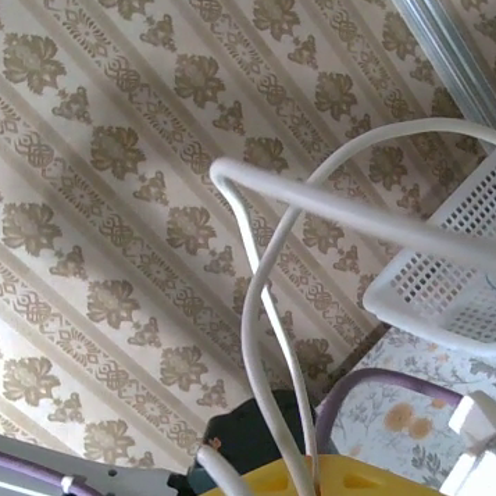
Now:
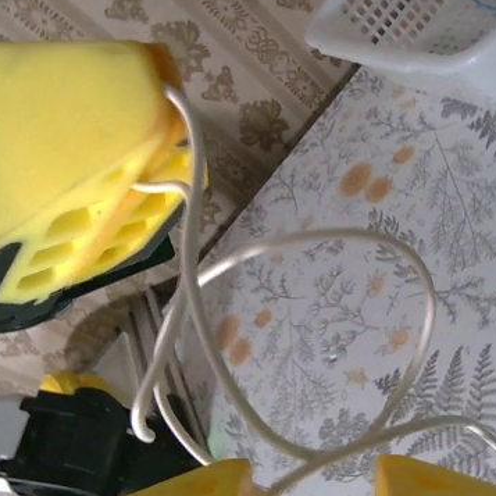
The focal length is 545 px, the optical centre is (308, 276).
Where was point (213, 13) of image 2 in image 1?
[284, 271]
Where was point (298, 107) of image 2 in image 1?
[342, 345]
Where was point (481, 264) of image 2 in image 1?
out of view
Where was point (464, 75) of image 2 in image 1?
out of view
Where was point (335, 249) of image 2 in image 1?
hidden
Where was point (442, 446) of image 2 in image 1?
out of view
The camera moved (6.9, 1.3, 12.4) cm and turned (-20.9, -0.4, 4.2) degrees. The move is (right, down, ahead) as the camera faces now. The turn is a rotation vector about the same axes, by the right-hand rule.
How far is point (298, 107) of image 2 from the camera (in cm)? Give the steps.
In image 1: (342, 345)
Lens distortion: small
Corrected for the turn = (342, 345) rotated by (20.9, 0.4, -4.2) degrees = (344, 141)
Shift in x = 344 - 298 = 46 px
Pixels from centre = 344 - 308 = 36 px
Depth = (focal length * move right - pixels from centre * move ahead) / shift = (545 * 6.9 - 36 * 12.4) / 46 = (3760.5 - 446.4) / 46 = 3314.1 / 46 = 72.0 cm
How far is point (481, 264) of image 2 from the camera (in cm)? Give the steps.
In image 1: out of view, so can't triangulate
Depth by eye ~ 38.2 cm
